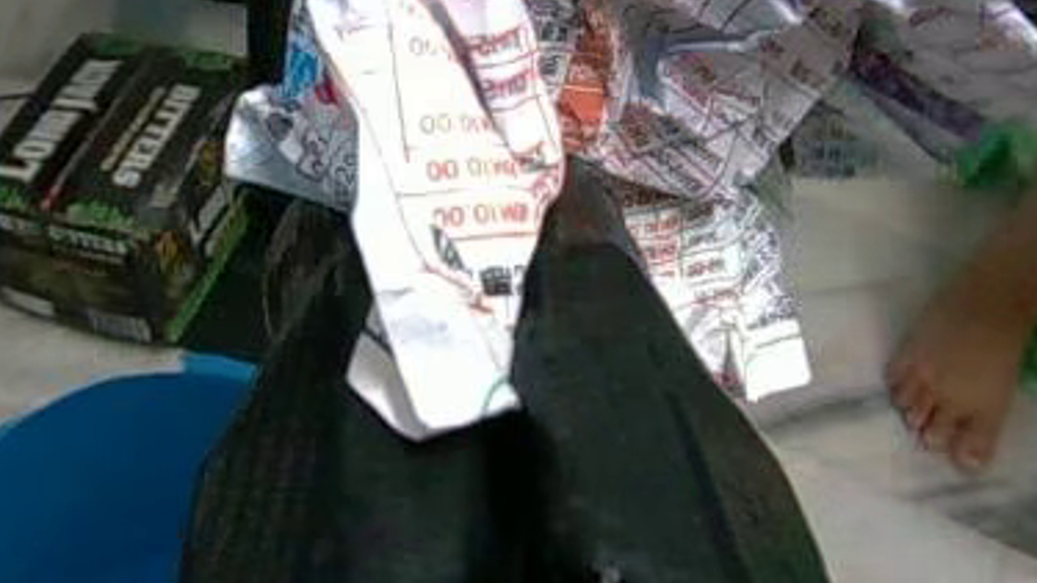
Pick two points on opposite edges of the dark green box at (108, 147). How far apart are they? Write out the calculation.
Physical span ≈ 26.1 cm
Opposite edges: (79, 323), (127, 40)
Span in pixels = √((127 − 79)² + (323 − 40)²) = 287 px
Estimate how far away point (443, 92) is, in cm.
7.3
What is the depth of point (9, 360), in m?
0.968
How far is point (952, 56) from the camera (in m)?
0.095
